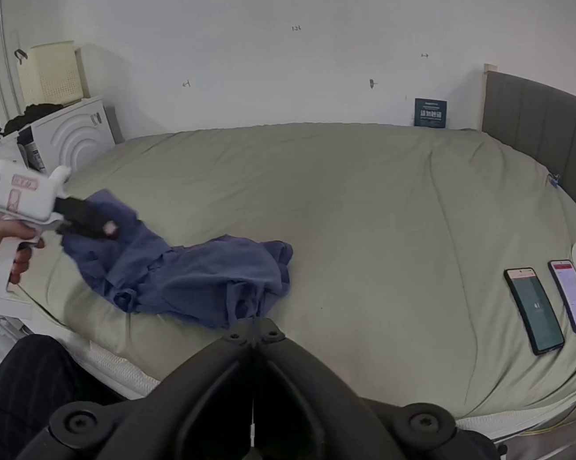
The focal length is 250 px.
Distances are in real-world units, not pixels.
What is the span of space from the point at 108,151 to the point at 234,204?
113.1 cm

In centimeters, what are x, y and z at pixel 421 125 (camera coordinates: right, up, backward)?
(69.5, 50.9, -110.0)

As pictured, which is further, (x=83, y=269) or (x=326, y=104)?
(x=326, y=104)

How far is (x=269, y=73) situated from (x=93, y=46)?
1.273m

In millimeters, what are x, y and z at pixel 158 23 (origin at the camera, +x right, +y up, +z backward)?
(-676, 1146, -934)

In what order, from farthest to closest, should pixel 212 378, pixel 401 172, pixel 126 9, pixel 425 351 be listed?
pixel 126 9 > pixel 401 172 > pixel 425 351 > pixel 212 378

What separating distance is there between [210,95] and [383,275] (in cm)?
126.7

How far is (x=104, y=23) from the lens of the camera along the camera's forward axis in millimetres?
909

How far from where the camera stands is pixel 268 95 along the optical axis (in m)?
1.145

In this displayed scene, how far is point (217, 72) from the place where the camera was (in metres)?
1.101

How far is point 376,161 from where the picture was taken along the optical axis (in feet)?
2.247

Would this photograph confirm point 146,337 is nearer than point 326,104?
Yes

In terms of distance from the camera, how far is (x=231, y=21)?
925 mm

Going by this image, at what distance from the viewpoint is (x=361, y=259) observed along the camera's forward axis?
1.303ft

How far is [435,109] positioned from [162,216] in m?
1.286

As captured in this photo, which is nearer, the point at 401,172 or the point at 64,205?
the point at 64,205

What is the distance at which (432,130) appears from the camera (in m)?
0.931

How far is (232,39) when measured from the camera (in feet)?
3.233

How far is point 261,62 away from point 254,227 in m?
0.995

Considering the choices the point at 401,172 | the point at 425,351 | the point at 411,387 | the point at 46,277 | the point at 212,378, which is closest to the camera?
the point at 212,378

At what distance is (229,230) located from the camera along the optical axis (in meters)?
0.477

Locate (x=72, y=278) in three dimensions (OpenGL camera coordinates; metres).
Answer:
(-0.425, -0.108, -0.370)

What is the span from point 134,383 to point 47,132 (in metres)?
1.354
